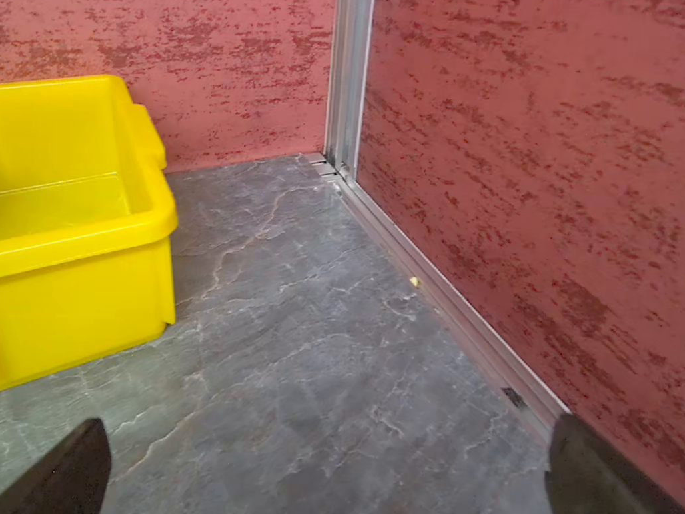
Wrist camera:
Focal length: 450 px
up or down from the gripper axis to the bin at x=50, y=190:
down
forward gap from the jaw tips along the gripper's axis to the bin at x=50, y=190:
310 mm
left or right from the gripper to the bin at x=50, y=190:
left
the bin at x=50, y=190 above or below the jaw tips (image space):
above
